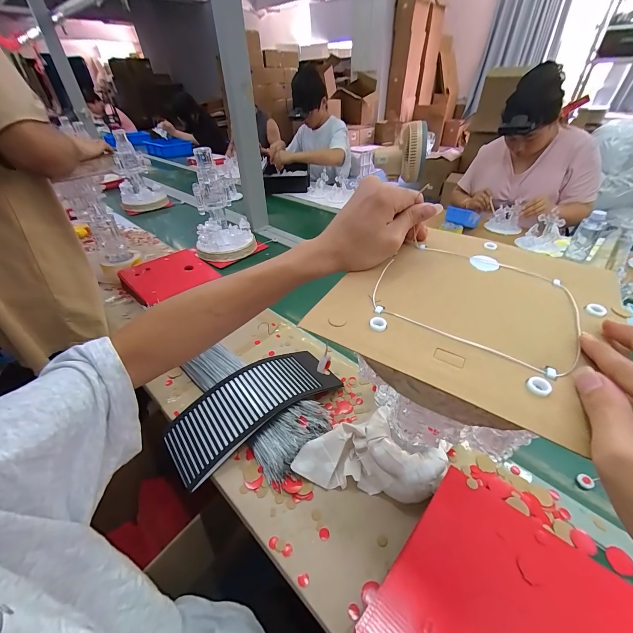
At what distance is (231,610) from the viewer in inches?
16.75

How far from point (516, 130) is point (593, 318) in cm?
113.9

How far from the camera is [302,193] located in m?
1.643

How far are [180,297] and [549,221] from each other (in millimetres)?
1208

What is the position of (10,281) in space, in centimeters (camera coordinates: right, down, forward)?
(-58.3, -6.6, 56.7)

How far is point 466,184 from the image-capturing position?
140.8 centimetres

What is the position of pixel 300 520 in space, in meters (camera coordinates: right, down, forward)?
(-0.022, 0.286, 0.418)

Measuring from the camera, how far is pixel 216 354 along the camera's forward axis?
606mm

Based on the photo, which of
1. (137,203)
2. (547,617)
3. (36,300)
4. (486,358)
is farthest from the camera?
(137,203)

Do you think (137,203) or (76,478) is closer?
(76,478)

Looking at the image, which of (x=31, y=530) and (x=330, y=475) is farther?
(x=330, y=475)

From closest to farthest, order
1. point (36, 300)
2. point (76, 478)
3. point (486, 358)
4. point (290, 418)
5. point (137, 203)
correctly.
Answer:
point (486, 358) → point (76, 478) → point (290, 418) → point (36, 300) → point (137, 203)

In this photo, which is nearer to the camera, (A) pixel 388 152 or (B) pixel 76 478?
(B) pixel 76 478

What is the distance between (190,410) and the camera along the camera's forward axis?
52.9 centimetres

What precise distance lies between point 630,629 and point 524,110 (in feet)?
4.382

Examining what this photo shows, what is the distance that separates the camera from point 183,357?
1.047 feet

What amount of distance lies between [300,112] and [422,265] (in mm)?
1751

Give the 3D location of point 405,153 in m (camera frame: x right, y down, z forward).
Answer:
(0.362, -0.660, 1.207)

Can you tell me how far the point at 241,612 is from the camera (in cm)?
42.4

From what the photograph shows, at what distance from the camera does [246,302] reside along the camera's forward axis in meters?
0.298

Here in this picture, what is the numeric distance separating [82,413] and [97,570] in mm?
143

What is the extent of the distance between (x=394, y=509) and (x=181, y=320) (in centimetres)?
39.0

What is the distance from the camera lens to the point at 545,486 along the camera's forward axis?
0.446 metres
